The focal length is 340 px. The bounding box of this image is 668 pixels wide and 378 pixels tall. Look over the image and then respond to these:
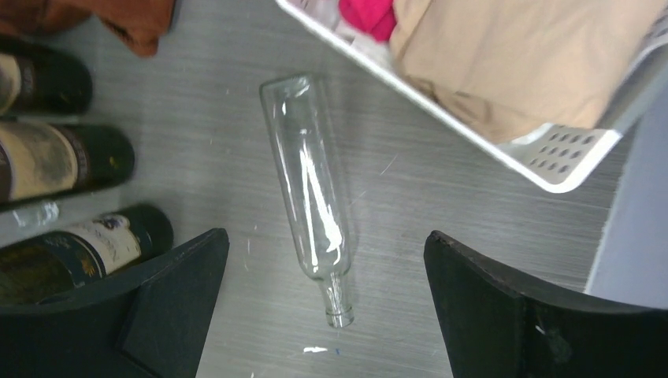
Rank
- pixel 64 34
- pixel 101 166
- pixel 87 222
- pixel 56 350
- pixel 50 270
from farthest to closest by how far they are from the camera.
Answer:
pixel 64 34, pixel 101 166, pixel 87 222, pixel 50 270, pixel 56 350

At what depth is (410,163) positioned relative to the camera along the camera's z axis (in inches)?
14.40

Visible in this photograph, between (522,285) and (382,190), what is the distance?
0.293 meters

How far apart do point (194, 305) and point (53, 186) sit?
0.847 ft

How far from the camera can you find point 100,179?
0.342m

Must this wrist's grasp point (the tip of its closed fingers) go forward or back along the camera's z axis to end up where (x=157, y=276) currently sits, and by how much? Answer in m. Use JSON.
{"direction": "back", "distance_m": 0.059}

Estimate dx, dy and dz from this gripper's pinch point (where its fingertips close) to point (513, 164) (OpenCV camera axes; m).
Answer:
(0.153, -0.042, 0.127)

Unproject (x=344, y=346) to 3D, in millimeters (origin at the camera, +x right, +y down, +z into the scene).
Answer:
(18, 186, 410)

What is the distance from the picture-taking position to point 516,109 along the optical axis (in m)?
0.274

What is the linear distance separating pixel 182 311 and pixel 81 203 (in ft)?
1.299

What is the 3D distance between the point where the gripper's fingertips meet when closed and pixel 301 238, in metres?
0.210

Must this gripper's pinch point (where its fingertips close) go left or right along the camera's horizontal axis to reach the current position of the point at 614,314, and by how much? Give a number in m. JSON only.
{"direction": "right", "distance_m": 0.045}

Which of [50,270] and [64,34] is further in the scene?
[64,34]

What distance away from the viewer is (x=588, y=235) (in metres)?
0.363

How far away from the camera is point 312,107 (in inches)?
13.59

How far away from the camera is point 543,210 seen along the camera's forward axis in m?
0.363

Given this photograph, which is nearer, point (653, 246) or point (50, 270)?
point (50, 270)

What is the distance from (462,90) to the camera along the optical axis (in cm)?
26.1

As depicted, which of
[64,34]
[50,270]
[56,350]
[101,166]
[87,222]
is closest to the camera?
[56,350]

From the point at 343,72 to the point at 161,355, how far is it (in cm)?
32.0

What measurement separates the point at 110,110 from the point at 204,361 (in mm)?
325

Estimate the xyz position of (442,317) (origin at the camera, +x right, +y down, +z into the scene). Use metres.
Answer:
(0.041, 0.046, 0.124)

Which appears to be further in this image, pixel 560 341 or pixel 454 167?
pixel 454 167

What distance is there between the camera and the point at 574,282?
1.226ft

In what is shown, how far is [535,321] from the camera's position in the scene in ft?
0.222

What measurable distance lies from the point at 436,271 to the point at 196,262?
88 mm

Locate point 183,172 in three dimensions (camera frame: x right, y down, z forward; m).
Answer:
(-0.168, -0.024, 0.389)
